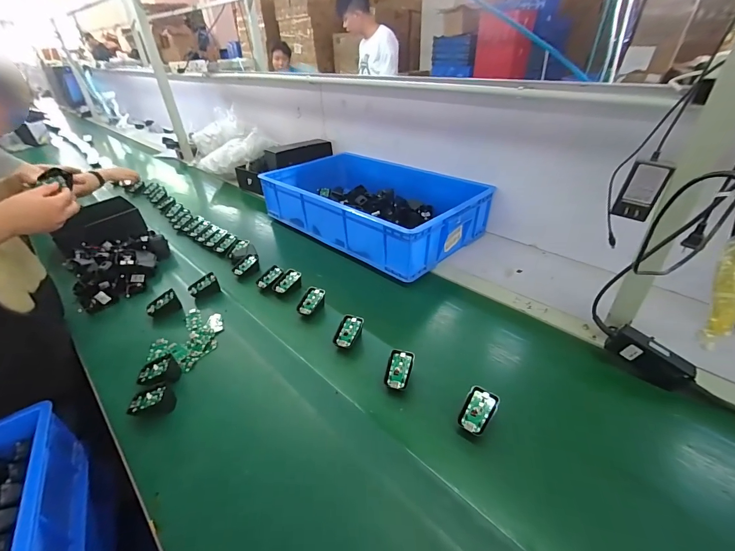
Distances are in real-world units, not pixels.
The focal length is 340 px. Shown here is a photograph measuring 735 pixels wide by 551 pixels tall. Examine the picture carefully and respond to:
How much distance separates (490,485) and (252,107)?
184.3cm

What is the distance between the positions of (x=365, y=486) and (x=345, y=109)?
1.226 m

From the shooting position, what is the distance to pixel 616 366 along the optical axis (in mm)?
609

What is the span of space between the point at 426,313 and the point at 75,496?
31.88 inches

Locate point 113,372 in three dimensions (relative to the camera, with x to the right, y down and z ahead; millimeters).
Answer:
(-482, 184, 646)

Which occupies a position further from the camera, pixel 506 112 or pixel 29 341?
pixel 506 112

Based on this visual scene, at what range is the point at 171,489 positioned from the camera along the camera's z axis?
476 mm

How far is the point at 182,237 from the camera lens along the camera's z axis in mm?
1100

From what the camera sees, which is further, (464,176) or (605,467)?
(464,176)

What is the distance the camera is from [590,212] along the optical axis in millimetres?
690

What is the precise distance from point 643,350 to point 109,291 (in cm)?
113.3

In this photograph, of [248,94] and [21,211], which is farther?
[248,94]

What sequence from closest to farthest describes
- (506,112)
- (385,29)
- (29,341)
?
(29,341), (506,112), (385,29)

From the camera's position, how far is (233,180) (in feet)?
5.148

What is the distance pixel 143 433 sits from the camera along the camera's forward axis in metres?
0.544

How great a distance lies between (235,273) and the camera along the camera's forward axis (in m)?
0.892

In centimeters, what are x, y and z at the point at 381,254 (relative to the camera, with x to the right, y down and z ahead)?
(3.5, -5.1, 84.7)

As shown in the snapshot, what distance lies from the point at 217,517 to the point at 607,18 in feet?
5.426

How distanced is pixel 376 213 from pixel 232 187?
876 millimetres

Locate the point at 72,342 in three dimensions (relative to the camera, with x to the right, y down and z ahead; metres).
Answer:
(-0.627, 0.142, 0.724)

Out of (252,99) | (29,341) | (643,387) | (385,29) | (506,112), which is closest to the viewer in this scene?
(643,387)

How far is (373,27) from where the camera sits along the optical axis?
7.805ft

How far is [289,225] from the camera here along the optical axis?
1.129 metres
